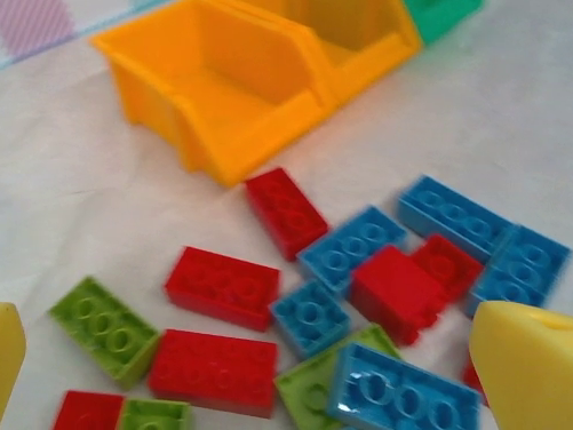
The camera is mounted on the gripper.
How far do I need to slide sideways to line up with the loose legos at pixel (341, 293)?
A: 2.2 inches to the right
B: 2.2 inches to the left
A
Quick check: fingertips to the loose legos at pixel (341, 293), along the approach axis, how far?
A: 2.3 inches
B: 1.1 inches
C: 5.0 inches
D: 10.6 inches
C
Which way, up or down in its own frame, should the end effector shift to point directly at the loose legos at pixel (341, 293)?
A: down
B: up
A
